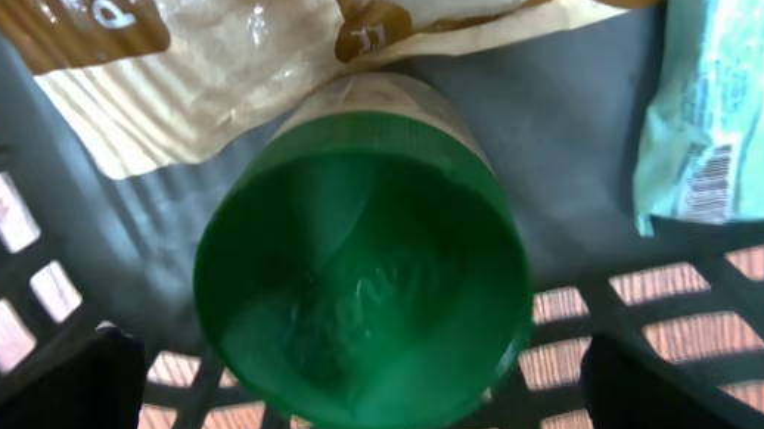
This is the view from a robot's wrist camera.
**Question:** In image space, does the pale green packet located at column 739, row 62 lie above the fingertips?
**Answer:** yes

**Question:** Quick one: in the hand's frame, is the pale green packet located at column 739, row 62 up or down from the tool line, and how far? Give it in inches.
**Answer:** 1.8 inches up

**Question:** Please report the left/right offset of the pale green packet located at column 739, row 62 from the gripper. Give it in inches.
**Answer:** 4.0 inches to the right

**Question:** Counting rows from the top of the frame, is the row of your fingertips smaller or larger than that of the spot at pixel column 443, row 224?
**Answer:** larger

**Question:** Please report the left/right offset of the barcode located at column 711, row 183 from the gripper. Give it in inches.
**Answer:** 4.2 inches to the right

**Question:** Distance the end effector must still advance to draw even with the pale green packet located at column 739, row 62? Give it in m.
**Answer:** 0.057 metres

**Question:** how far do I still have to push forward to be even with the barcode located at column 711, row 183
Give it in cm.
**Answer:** 5.7 centimetres

